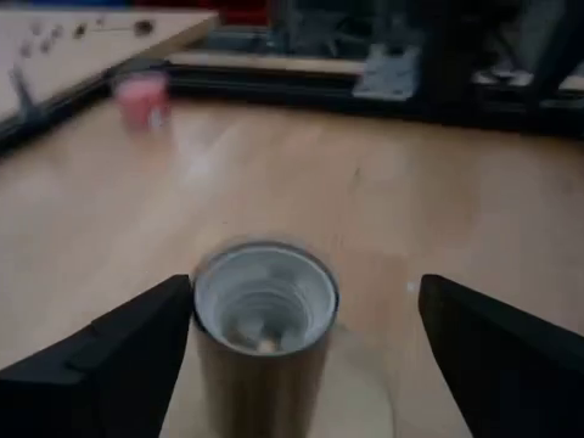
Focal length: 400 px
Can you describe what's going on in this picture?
A blurry view looks over a light wooden surface, with an open-topped cylindrical container between two dark gripper fingers. A small reddish object sits farther back on the left. Dark rails and some indistinct items run along the far side.

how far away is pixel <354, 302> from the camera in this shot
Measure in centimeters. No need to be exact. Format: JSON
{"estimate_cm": 20}

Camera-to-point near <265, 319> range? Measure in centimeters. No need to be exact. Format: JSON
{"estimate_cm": 11}

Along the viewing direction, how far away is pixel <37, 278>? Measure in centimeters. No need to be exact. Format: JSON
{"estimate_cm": 21}

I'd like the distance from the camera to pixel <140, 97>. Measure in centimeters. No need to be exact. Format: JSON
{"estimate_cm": 35}

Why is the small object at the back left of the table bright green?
It isn't green; it's reddish-pink.

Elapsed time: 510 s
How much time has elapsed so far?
510 seconds

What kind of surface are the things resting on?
A light brown, wood-like tabletop.

